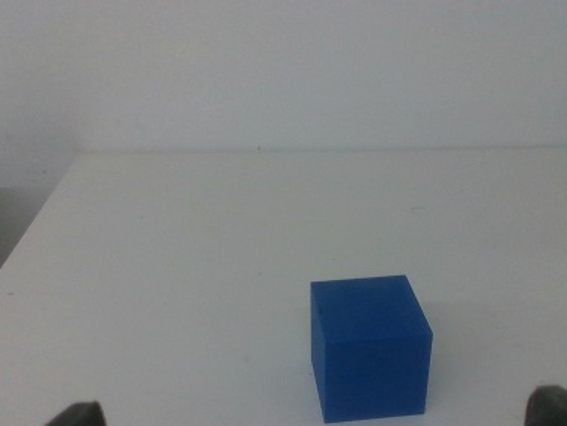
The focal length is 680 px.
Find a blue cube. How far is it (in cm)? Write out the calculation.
Location: (369, 324)
Endpoints: (366, 279), (378, 417)
Span in pixels = √((378 - 366)² + (417 - 279)²) = 139 px
Physical span ≈ 6.8 cm
Distance from the camera = focal length · physical span / span in pixels = 680 · 6.8 / 139 = 33.3 cm
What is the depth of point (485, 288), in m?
0.44
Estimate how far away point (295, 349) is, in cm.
38.7
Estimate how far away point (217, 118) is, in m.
0.62
